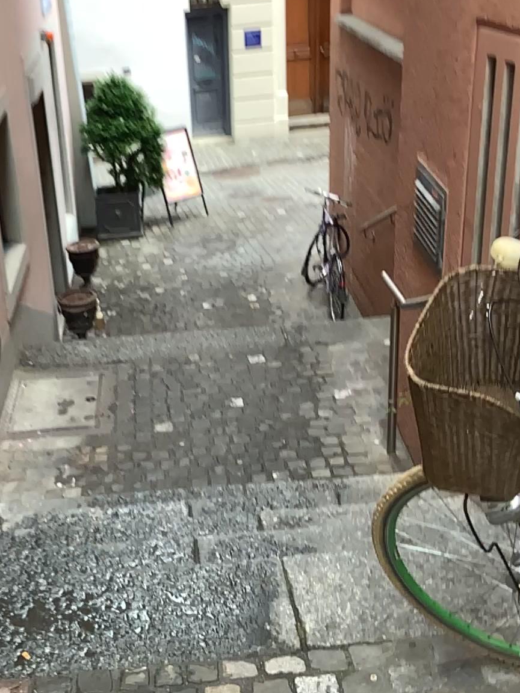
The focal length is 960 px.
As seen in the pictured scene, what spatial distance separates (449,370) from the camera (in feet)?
6.58

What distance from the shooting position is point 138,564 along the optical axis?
2927mm

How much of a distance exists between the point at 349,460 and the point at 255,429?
608 mm

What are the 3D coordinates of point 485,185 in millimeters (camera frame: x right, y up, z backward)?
(792, 568, -3444)

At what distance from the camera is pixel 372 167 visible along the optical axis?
4.76 m

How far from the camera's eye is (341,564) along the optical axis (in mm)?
2905

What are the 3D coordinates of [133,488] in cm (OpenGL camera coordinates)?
(-57, -64, -437)

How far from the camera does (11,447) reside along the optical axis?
4.79 metres

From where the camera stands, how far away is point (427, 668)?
2.38 meters

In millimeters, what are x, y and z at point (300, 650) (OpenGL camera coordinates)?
(99, -757, -2452)

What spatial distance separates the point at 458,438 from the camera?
1.80 m

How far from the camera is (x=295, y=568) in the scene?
2.84m

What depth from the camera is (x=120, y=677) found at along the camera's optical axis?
237 centimetres

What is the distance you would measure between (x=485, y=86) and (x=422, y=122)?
3.11 feet
